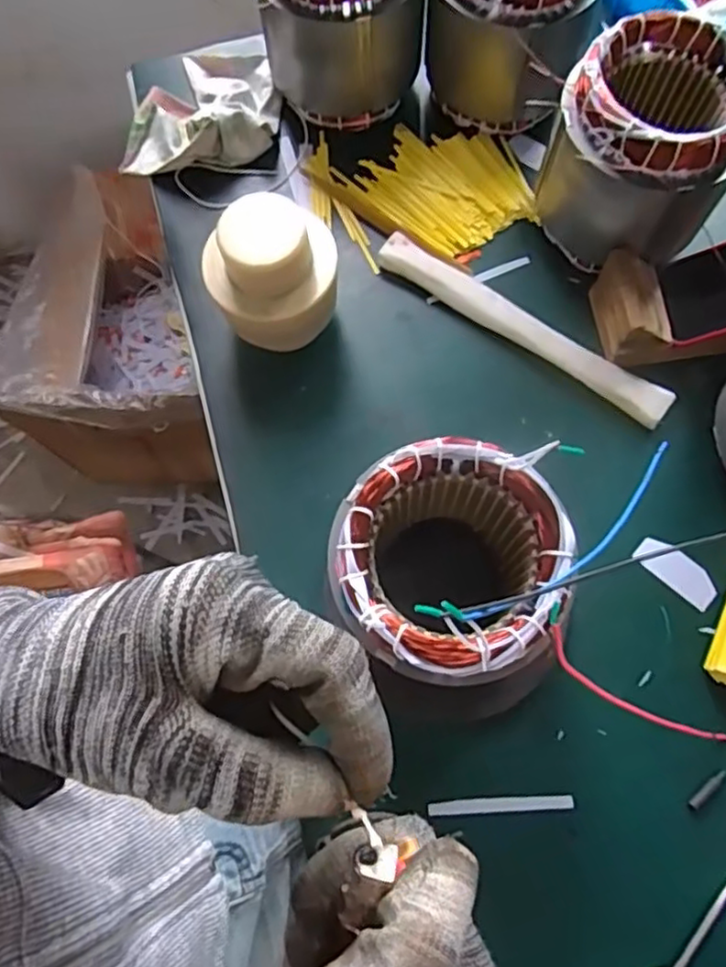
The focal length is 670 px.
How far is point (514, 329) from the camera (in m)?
0.610
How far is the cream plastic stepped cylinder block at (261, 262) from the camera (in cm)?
57.3
